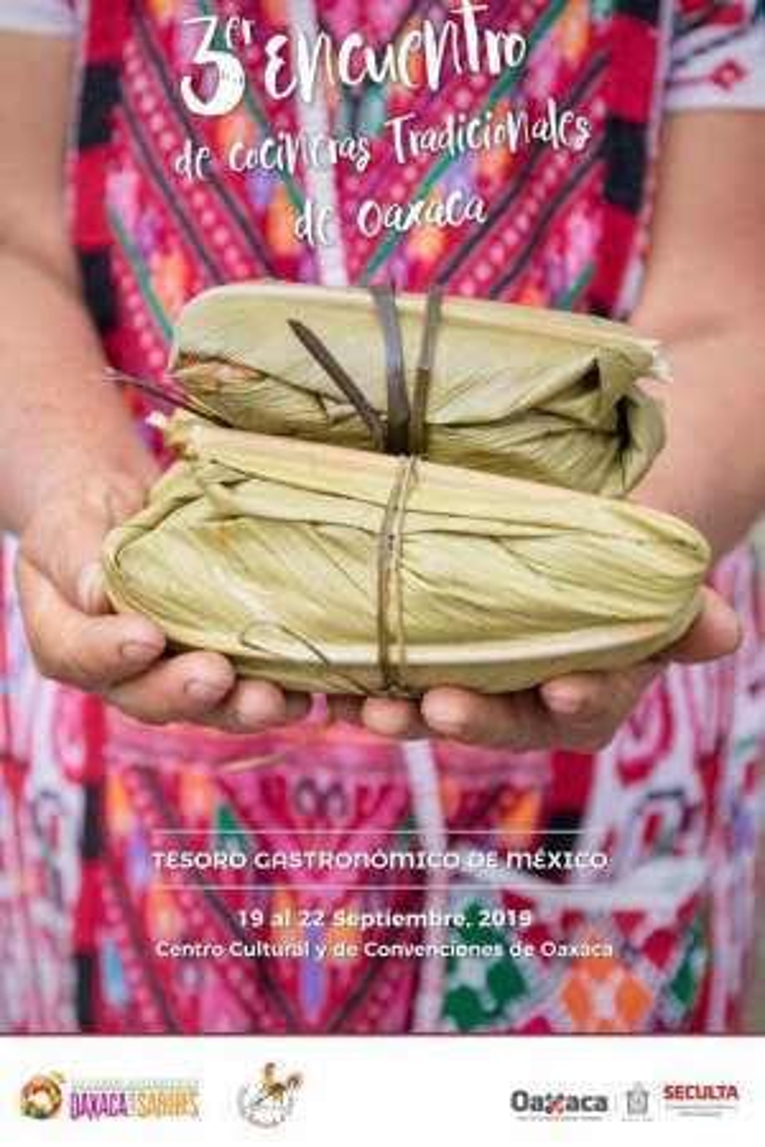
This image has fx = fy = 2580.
Query: Wider than 10 cm? I mean the corn husk wrapper at x=437, y=595.
Result: nope
Query: What is the longest dimension of the corn husk wrapper at x=437, y=595? Answer in cm. A rough figure will do. Leave out the unit.
Result: 15
